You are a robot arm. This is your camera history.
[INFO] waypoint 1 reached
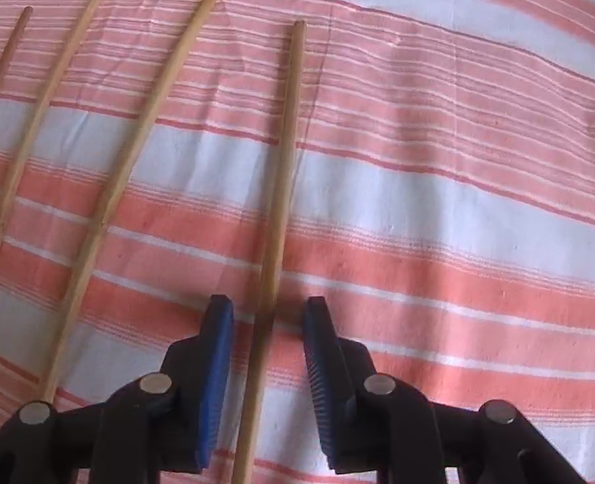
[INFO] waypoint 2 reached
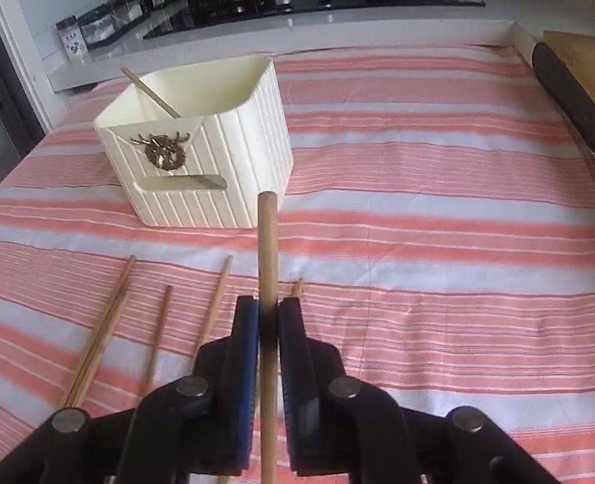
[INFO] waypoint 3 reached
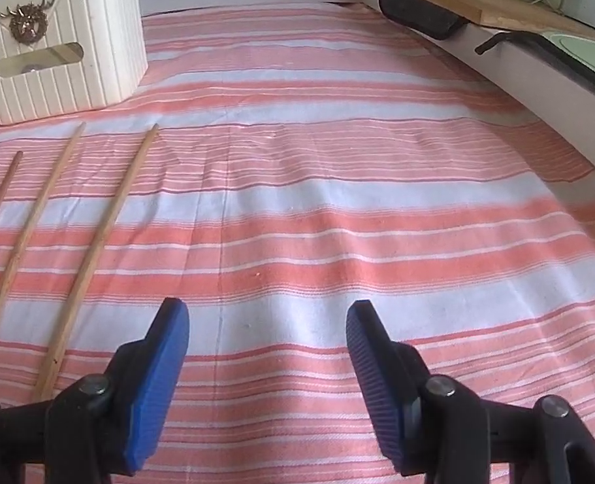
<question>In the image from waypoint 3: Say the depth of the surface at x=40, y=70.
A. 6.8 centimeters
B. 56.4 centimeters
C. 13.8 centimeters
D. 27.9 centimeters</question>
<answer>D.</answer>
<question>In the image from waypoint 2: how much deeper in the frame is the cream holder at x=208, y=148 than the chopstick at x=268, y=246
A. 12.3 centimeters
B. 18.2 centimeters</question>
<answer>B.</answer>
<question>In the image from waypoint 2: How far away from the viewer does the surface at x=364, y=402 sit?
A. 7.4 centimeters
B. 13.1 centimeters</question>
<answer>A.</answer>
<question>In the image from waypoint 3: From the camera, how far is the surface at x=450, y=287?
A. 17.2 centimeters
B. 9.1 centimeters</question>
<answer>A.</answer>
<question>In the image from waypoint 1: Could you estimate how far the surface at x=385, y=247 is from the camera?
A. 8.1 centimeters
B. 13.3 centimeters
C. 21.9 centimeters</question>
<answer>B.</answer>
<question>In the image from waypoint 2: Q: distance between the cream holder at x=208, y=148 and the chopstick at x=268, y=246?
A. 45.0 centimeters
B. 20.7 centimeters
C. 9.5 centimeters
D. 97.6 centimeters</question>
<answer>B.</answer>
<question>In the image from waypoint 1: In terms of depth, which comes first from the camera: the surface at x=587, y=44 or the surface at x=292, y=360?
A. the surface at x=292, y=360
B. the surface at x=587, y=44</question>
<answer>A.</answer>
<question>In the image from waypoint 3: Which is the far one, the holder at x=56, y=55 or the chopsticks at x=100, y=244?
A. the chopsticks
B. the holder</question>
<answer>B.</answer>
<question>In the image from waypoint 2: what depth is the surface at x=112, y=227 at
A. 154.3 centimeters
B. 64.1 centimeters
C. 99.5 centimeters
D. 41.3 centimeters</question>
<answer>D.</answer>
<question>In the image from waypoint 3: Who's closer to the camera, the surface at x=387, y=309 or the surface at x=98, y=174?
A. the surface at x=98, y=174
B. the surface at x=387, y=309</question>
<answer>B.</answer>
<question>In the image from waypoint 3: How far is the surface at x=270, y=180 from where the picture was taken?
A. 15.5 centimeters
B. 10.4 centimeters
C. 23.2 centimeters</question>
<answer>C.</answer>
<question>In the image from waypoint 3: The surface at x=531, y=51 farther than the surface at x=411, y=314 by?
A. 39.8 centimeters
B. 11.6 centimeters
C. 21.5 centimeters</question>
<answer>B.</answer>
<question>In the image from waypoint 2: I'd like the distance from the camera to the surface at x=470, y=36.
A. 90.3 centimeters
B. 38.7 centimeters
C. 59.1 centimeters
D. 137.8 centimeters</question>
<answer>C.</answer>
